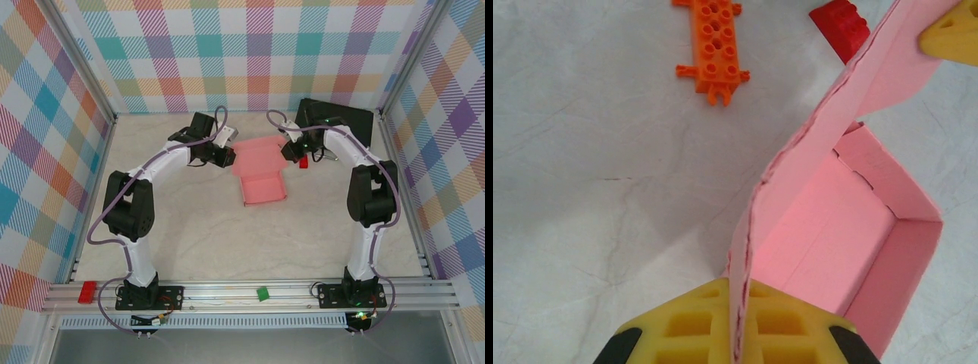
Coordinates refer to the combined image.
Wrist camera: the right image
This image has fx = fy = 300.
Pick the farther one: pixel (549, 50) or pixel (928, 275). pixel (928, 275)
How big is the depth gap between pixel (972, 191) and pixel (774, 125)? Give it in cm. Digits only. 6.0
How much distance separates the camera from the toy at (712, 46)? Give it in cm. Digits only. 22.2
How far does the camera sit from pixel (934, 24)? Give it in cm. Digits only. 14.7
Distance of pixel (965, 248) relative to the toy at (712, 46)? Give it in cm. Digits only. 30.4
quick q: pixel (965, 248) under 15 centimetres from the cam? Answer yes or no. no
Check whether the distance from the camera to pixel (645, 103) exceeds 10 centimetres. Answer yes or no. yes
